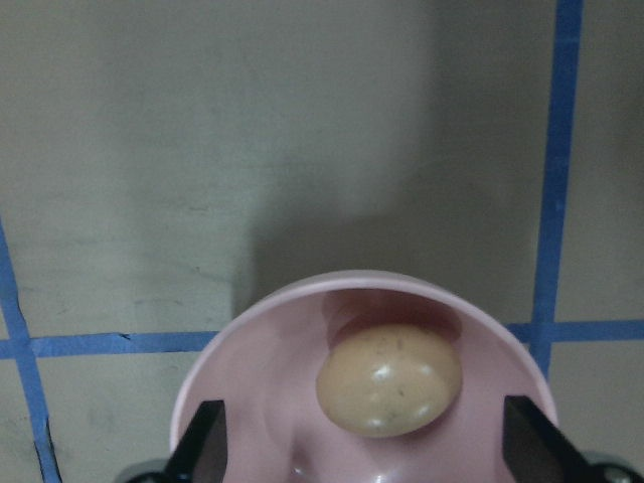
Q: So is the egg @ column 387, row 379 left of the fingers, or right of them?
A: Right.
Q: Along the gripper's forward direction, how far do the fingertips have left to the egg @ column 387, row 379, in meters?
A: 0.022 m.
